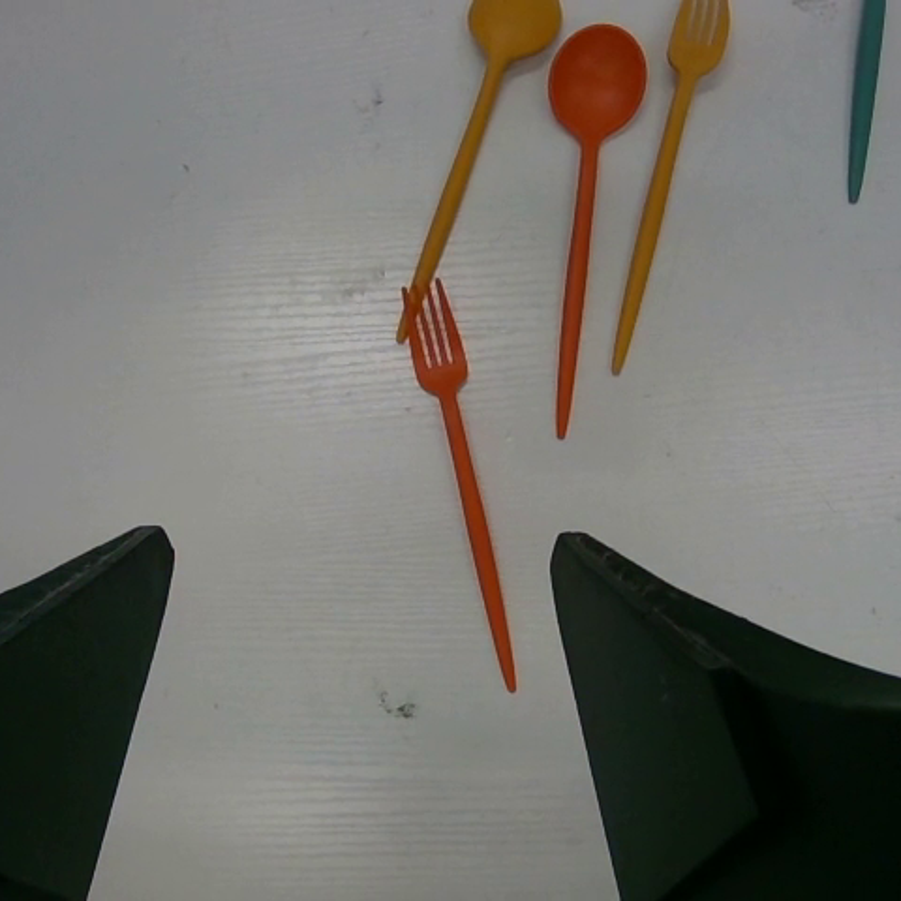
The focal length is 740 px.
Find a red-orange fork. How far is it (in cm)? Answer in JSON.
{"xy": [460, 470], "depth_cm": 31.3}
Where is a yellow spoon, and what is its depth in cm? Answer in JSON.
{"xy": [475, 130], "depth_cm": 32.3}
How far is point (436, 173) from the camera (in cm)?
32.9
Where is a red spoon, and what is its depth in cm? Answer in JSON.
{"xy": [586, 188], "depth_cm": 31.5}
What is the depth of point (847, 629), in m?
0.29
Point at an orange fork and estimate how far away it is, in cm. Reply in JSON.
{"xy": [443, 380], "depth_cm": 31.7}
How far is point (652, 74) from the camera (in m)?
0.32
